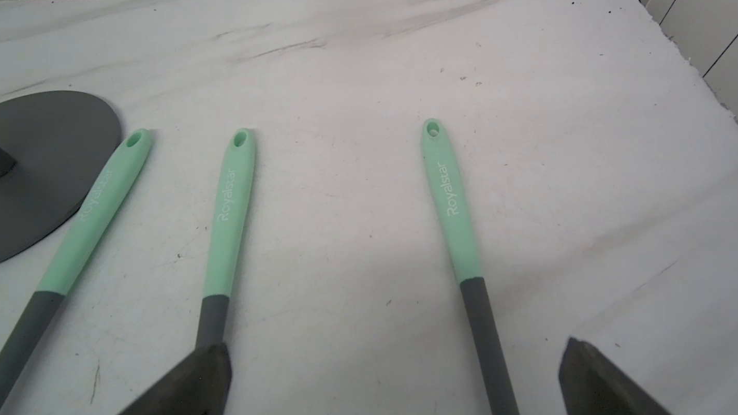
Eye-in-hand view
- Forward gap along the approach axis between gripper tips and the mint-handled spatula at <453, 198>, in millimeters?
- approximately 110 mm
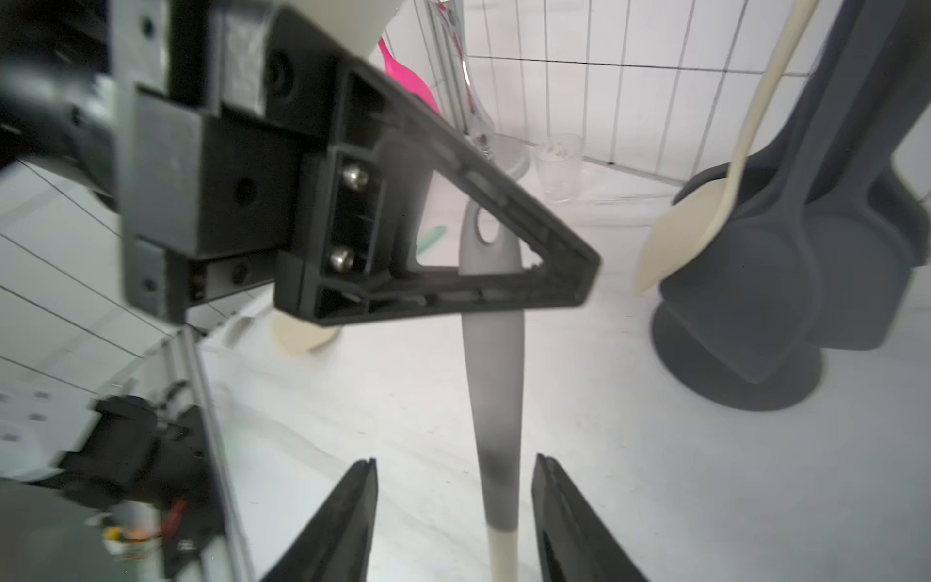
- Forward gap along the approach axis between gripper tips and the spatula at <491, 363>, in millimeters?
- approximately 23 mm
